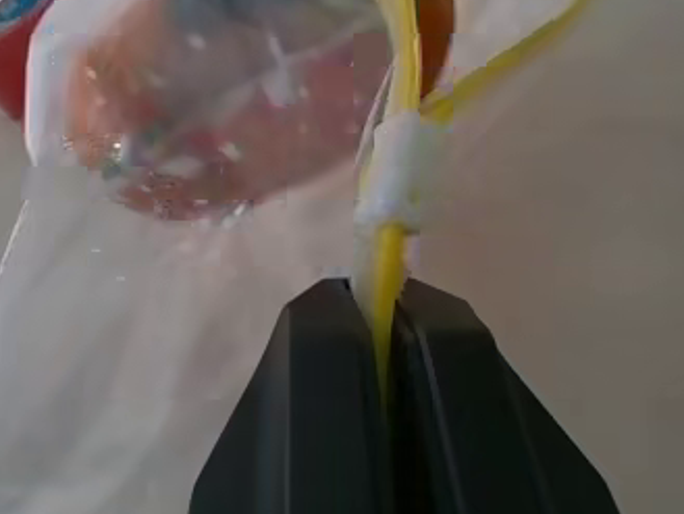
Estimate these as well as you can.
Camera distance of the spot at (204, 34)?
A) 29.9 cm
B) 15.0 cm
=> B)
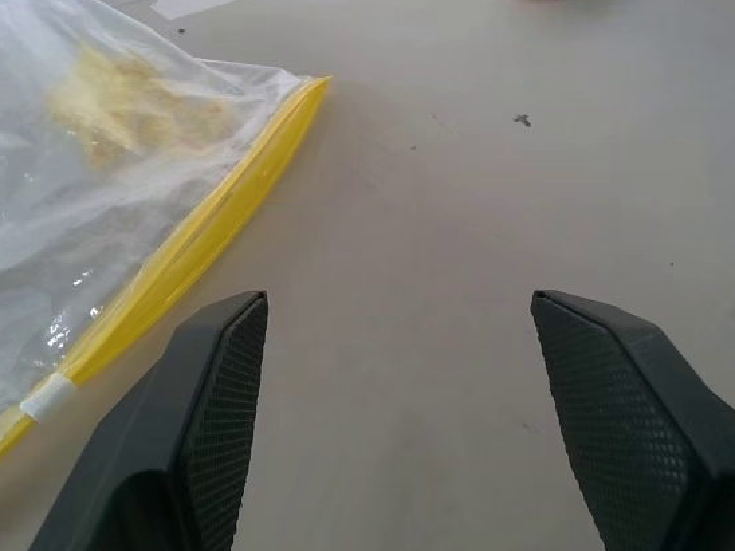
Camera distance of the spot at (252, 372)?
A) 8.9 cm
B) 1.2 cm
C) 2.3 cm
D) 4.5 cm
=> A)
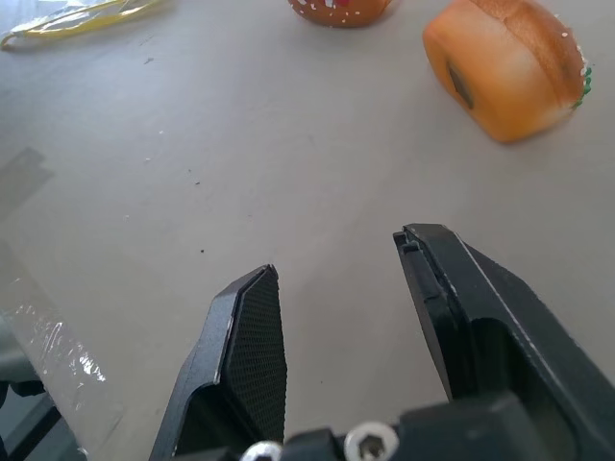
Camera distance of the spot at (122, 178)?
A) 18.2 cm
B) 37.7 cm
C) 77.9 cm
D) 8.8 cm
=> A)
